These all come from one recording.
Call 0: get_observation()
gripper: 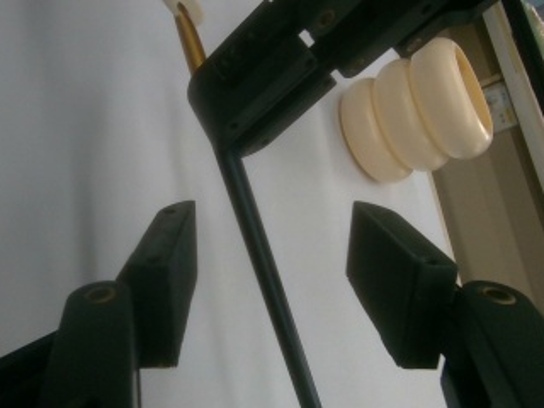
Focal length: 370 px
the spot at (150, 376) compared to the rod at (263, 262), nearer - the rod at (263, 262)
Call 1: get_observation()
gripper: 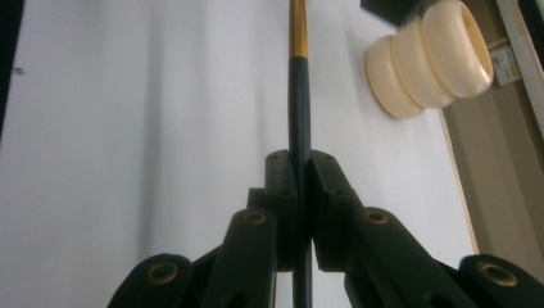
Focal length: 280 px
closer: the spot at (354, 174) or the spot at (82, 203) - the spot at (82, 203)
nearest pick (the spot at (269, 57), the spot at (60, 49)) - the spot at (60, 49)
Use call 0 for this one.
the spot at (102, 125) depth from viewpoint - 6.1 inches
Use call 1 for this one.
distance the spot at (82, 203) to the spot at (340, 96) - 8.8 inches
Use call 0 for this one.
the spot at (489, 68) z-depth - 53.5 inches
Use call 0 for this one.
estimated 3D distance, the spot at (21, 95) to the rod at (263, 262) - 4.4 inches
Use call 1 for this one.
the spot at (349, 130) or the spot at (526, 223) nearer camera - the spot at (349, 130)
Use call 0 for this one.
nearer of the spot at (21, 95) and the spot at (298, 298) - the spot at (21, 95)
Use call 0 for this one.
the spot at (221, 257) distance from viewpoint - 7.5 inches
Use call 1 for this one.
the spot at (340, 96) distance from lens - 10.6 inches
